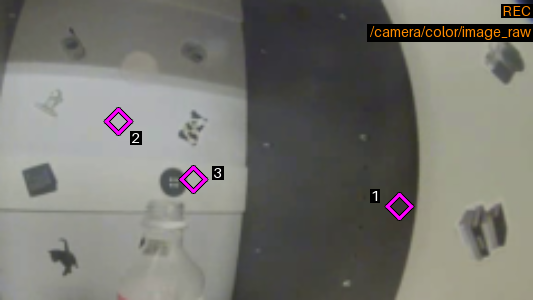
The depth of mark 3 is 41.7 cm.
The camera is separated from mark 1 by 26.6 cm.
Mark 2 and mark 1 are 35.6 cm apart.
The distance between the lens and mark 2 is 36.6 cm.
